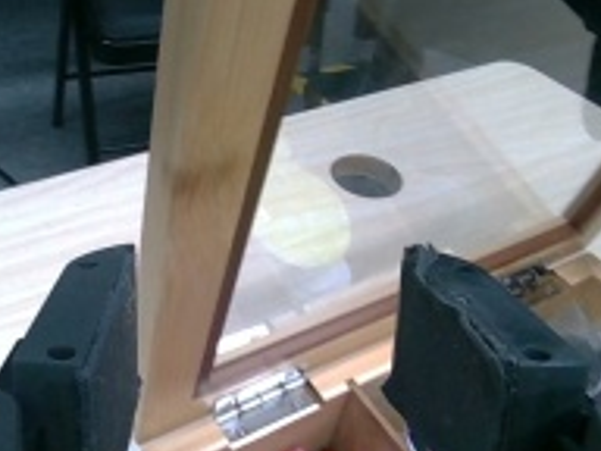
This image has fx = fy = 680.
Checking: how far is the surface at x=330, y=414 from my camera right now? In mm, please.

252

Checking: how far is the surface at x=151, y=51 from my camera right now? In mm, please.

1095

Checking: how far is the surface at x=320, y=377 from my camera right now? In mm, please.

249

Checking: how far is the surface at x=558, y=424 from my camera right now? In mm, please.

77

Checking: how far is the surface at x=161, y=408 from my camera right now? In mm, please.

209

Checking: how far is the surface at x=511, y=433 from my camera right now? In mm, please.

77

